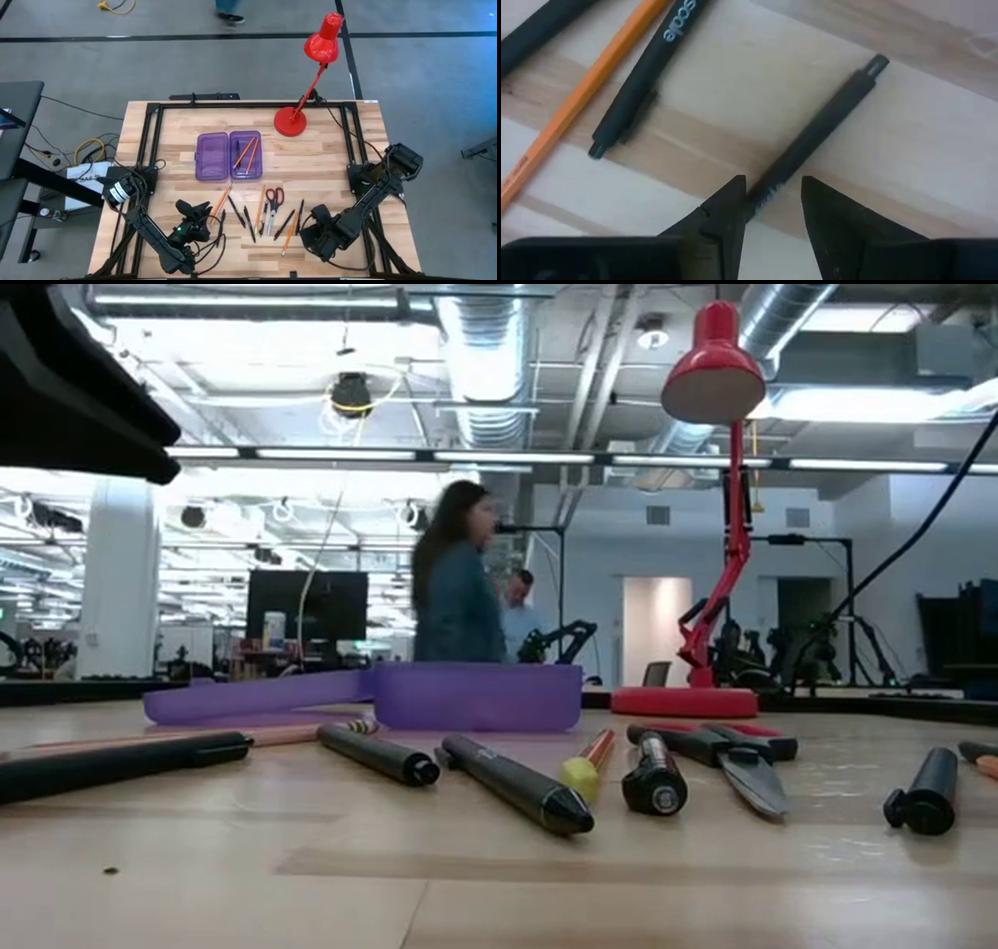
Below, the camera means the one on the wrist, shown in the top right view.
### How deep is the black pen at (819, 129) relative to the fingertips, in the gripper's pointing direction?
approximately 0.8 cm

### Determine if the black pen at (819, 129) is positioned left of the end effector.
no

